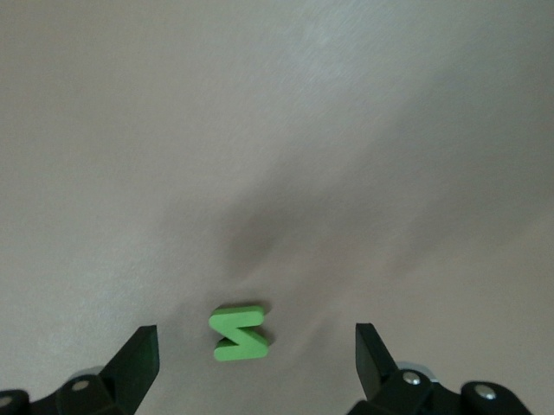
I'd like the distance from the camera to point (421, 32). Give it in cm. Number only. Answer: 17.6
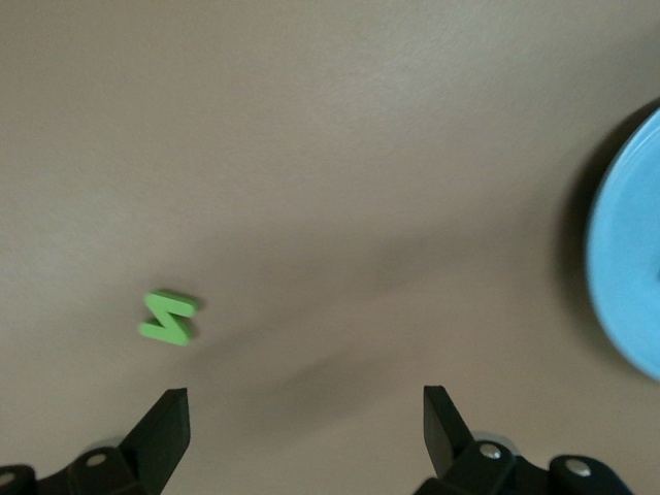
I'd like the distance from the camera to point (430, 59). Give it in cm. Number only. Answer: 23.0
